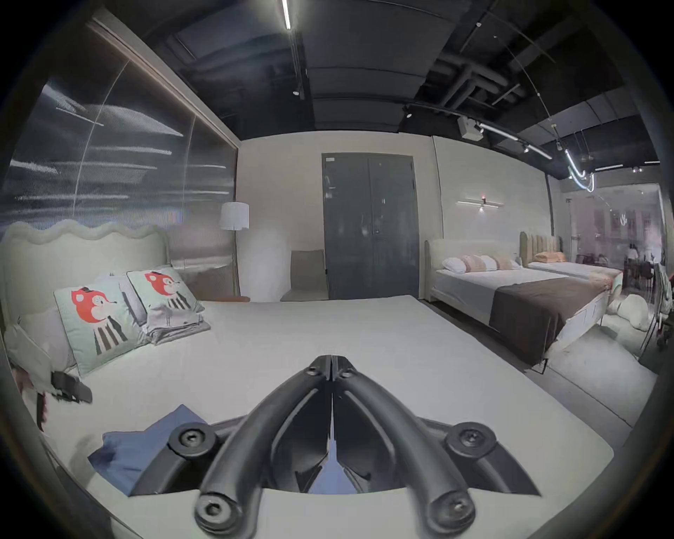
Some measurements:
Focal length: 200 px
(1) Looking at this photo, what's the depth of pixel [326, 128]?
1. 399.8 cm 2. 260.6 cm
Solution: 2. 260.6 cm
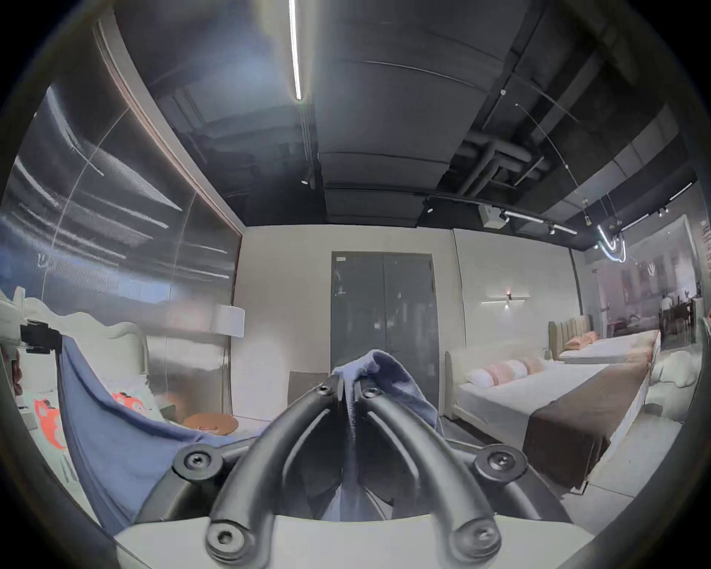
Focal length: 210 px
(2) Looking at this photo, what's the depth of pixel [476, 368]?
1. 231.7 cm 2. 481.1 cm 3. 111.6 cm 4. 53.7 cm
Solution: 1. 231.7 cm
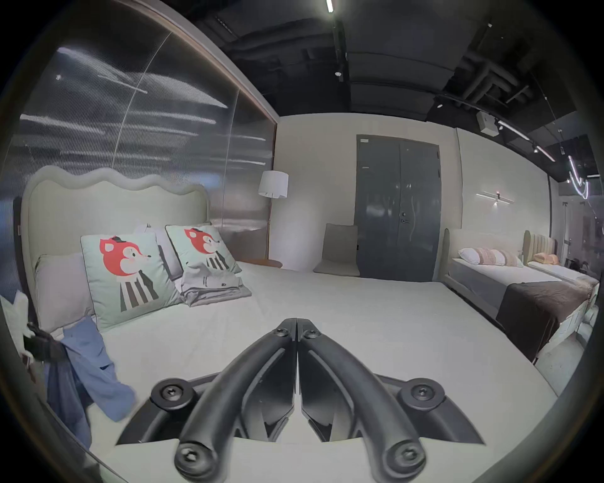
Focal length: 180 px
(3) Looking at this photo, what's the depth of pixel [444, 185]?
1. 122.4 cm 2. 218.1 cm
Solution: 2. 218.1 cm
